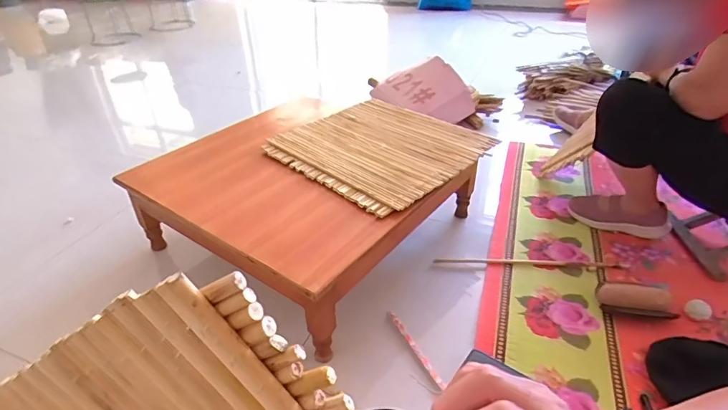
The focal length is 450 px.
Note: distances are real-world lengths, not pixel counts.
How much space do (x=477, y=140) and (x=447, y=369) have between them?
58.1 cm

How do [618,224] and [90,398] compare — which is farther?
[618,224]

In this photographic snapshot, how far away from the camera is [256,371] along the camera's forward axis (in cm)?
21.6

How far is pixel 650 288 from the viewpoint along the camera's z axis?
3.224 ft

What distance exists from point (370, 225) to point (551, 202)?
2.223 feet

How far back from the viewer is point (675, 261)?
3.716ft

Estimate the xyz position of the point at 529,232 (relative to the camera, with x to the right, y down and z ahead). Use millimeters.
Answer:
(461, 77, 1238)

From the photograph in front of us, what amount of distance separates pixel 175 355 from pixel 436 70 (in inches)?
57.35

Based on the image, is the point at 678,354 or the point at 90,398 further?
the point at 678,354

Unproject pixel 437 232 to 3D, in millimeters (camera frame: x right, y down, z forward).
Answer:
(219, 82, 1327)

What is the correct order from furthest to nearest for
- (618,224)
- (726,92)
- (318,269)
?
1. (618,224)
2. (726,92)
3. (318,269)

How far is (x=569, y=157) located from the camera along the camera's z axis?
1.269 metres

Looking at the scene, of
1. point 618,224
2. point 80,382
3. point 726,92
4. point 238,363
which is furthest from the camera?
point 618,224

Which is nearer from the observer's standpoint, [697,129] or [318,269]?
[318,269]

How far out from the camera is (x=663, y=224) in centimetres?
118.8

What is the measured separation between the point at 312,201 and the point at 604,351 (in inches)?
26.84

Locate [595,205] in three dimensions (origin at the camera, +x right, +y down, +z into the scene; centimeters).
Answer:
(65.4, 0.1, 125.5)

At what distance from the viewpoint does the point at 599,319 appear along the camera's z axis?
97.7cm

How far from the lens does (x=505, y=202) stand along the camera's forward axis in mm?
1343

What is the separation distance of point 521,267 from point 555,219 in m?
0.259

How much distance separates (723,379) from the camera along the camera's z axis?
811 millimetres

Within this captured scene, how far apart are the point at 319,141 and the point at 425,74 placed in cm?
57.1

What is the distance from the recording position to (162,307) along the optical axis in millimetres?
210
